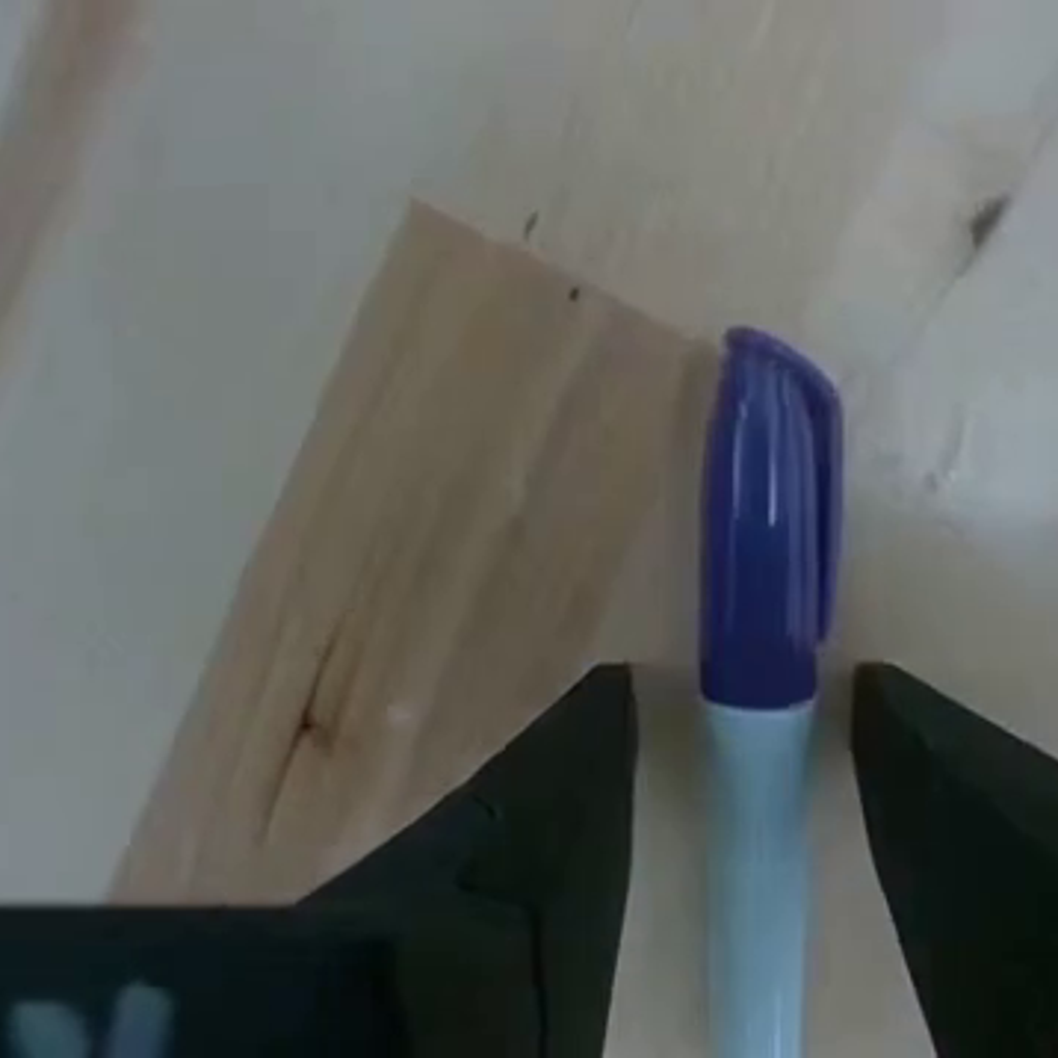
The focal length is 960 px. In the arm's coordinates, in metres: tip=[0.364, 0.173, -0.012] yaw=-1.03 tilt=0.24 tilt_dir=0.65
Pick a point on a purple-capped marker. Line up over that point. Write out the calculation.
Purple-capped marker: pixel (769, 500)
Where the gripper would land: (743, 693)
Error right in the picture ≈ 0.001 m
Error up in the picture ≈ 0.024 m
Picture right, in the arm's axes = (cos(yaw), sin(yaw)) = (cos(-1.03), sin(-1.03)) = (0.515, -0.857)
Picture up, in the arm's axes = (-sin(yaw), cos(yaw)) = (0.857, 0.515)
Move = error right × picture right + error up × picture up = 0.001 × (0.515, -0.857) + 0.024 × (0.857, 0.515) = (0.021, 0.012) m
Target = tip + move = (0.364, 0.173) + (0.021, 0.012) = (0.385, 0.185) m
Distance to move = √(0.021² + 0.012²) = 0.024 m
Lined up already (within 0.02 m)? 0.024 ≥ 0.02, so no
